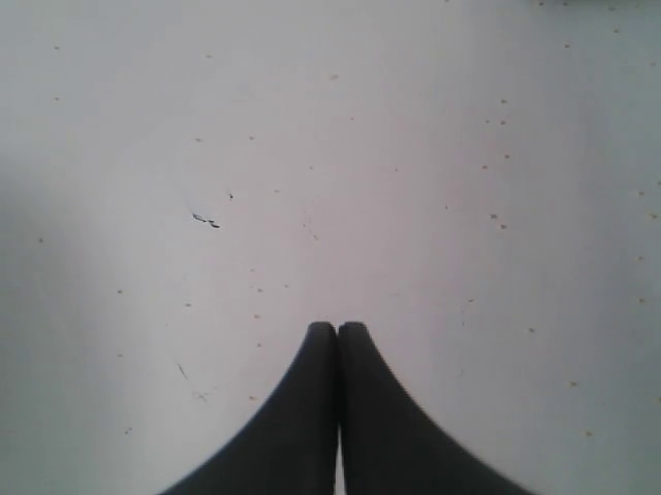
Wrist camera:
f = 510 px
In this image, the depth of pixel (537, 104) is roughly 248 millimeters.
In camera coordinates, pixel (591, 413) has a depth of 227 millimeters.
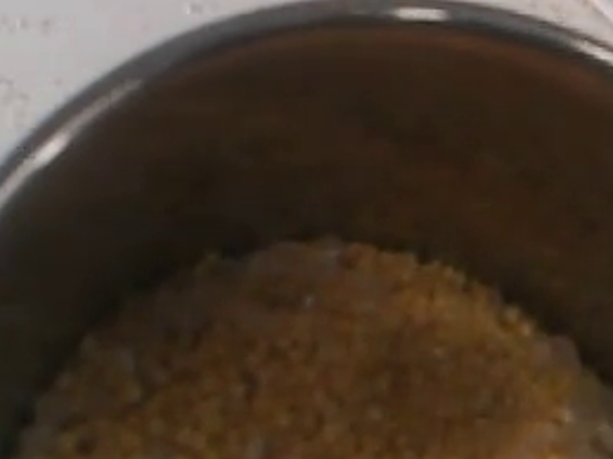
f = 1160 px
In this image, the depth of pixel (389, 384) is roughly 100 millimeters.
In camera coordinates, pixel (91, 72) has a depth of 333 millimeters.
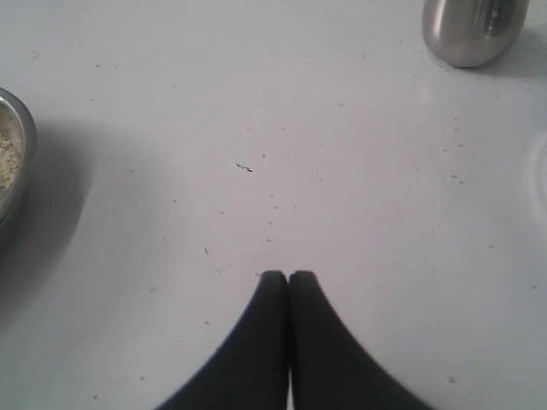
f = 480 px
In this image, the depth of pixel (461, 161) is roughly 312 millimeters.
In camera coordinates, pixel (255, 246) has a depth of 281 millimeters.
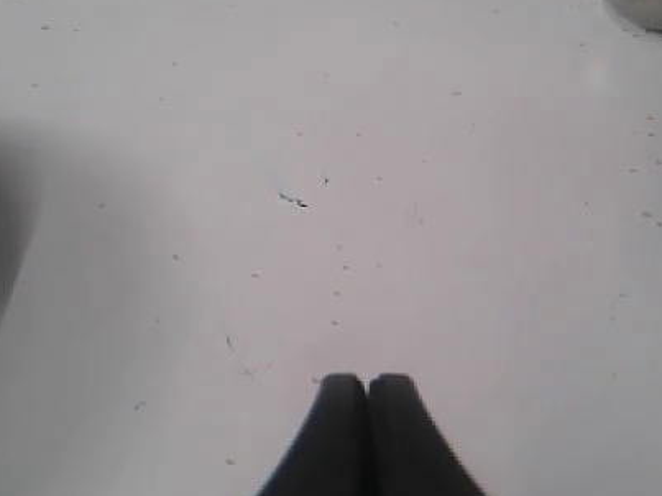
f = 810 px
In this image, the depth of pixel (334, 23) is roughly 409 millimeters.
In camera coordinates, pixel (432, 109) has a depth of 356 millimeters.
